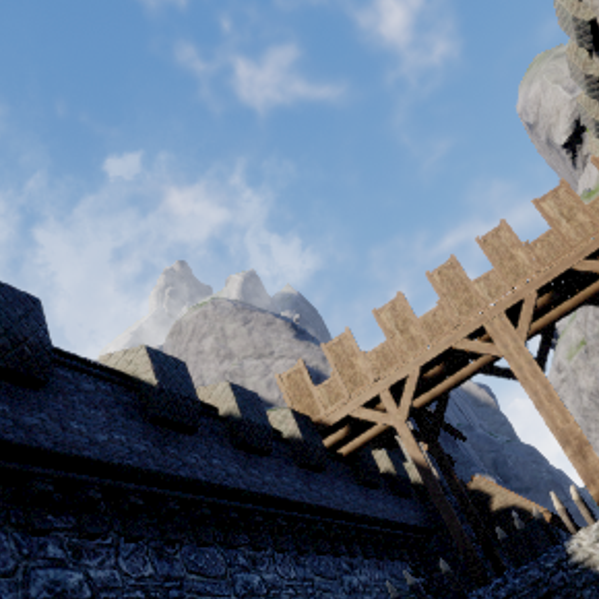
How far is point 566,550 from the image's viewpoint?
48.6 feet

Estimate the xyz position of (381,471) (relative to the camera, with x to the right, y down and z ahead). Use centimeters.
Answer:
(327, 677, 2513)

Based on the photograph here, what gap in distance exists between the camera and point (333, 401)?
20.7 meters

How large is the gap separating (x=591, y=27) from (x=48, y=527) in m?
19.6

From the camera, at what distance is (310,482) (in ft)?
63.0

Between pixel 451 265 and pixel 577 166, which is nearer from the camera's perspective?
pixel 451 265

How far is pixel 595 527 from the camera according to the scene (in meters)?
14.9

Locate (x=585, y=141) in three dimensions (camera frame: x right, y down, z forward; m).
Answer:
(30.56, -16.72, 67.78)

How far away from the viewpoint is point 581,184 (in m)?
68.8

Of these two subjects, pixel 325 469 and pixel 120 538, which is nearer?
pixel 120 538

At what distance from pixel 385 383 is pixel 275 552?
6.21 meters

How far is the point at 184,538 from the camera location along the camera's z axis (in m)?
13.8

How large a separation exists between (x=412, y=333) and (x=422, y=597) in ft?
25.5

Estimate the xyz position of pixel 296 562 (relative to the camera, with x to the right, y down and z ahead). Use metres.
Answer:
(-0.01, 6.80, 16.69)

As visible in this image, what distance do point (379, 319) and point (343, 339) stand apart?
4.41 ft

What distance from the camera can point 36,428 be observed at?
1179 centimetres

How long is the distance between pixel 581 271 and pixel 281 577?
11.7 metres

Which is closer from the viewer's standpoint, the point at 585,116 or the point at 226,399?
the point at 226,399

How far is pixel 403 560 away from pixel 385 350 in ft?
26.1

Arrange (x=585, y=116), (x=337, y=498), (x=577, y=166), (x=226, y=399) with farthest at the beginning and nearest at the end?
(x=577, y=166) > (x=585, y=116) > (x=337, y=498) > (x=226, y=399)

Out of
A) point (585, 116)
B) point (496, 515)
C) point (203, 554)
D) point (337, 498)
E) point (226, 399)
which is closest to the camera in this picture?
point (203, 554)

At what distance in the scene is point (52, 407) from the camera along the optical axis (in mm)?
12460

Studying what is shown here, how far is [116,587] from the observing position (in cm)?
1153
